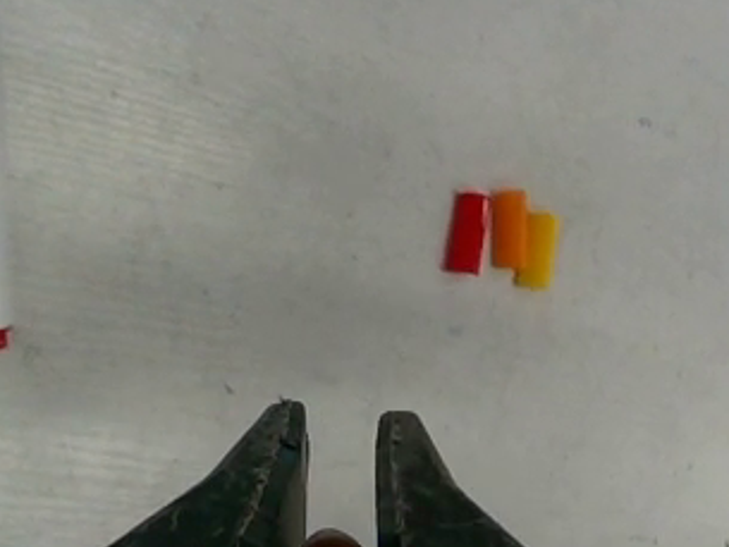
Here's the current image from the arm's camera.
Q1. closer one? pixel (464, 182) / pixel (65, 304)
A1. It looks like pixel (65, 304) is nearer.

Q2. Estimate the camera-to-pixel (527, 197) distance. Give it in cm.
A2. 37.6 centimeters, roughly.

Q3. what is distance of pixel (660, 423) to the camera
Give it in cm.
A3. 44.0 centimeters or so.

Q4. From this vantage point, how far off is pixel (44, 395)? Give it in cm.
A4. The camera is 28.1 centimeters from pixel (44, 395).

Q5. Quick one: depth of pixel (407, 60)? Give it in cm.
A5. Looks like 33.7 centimeters.

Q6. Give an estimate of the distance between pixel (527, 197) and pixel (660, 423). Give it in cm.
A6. 14.2 centimeters or so.

